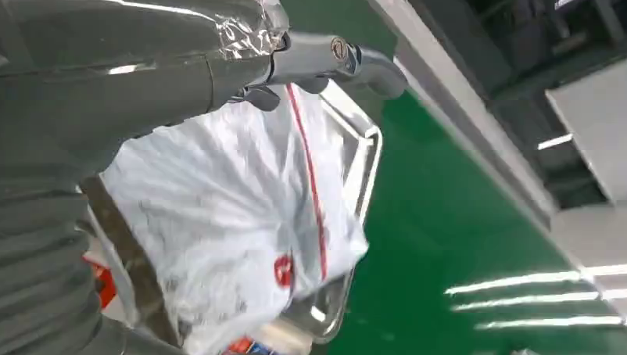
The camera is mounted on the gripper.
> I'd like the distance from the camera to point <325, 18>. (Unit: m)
0.480 m.
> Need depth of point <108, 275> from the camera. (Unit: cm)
18.6 cm.
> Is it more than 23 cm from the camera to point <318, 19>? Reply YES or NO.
YES.
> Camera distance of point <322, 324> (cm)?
25.6 cm.
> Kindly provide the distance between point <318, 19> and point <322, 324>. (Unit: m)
0.390 m.
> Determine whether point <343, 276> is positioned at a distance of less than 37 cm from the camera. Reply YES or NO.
YES.
